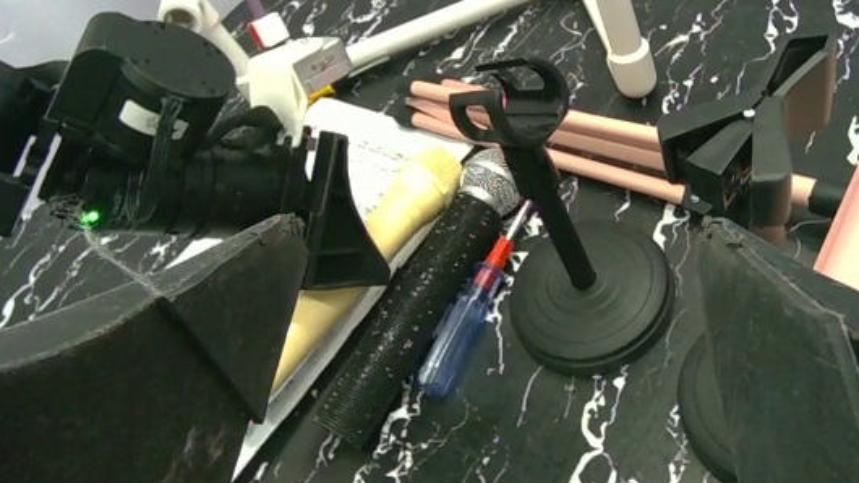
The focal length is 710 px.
[request] how much to nudge the hand left or right for the yellow microphone at (422, 190)
Report lengths in inches. Number only. Count right as positive.
[reply] -2.7
[request] Looking down the gripper's axis, how far ahead of the tips is the black grey-headed microphone at (380, 365) in inches? Number only.
[reply] 4.2
[request] left or right for the black grey-headed microphone at (380, 365)
[reply] left
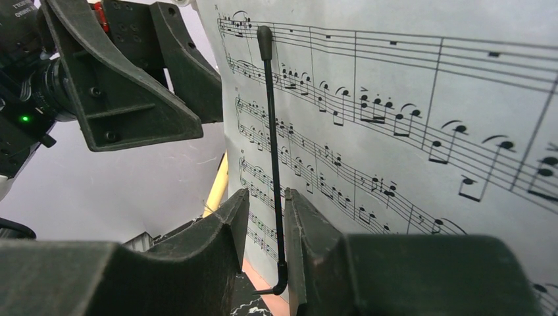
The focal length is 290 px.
[request] how much to nudge the hand left or right for the paper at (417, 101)
Report lengths in inches. Number only. Count right as positive.
[reply] +1.5
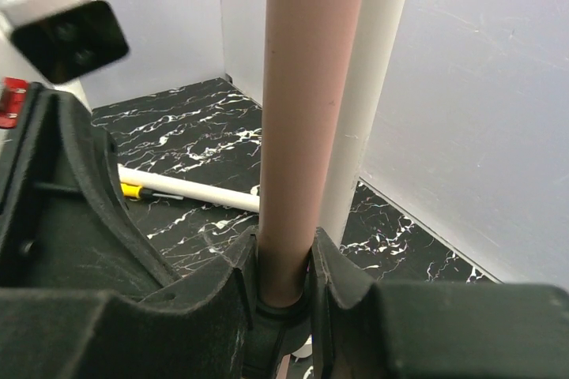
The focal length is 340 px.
[request] how much to nudge the hand left or right for the copper pole at (311, 25)
Report lengths in inches. Number only. Positive means right.
[reply] +0.4
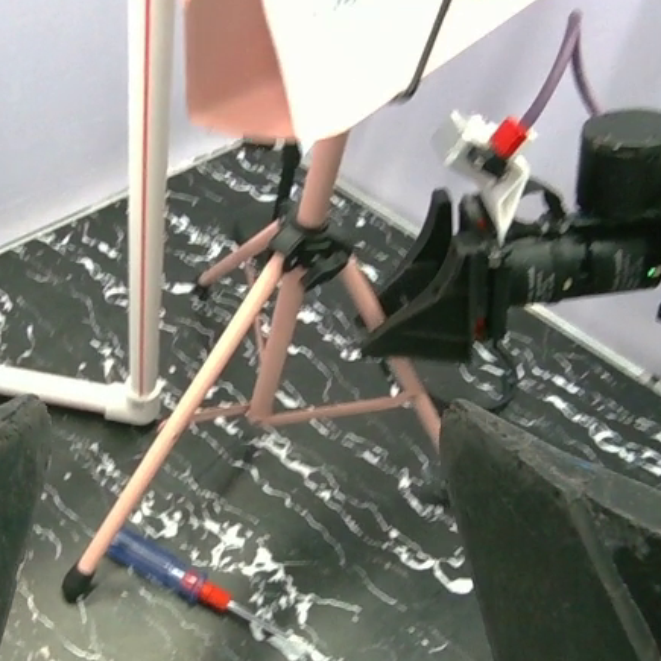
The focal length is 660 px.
[request] how much to nudge the hand left or right for the paper at (351, 5)
Report lengths in inches. Number only. Count right as positive.
[reply] +1.2
